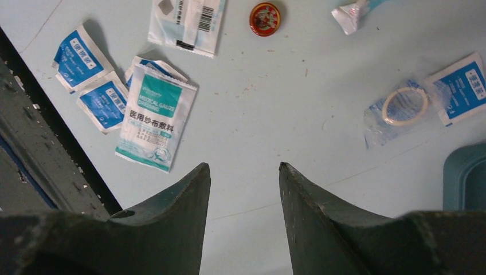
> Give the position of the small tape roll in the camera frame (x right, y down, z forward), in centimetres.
(13.1, -1.4, 21.6)
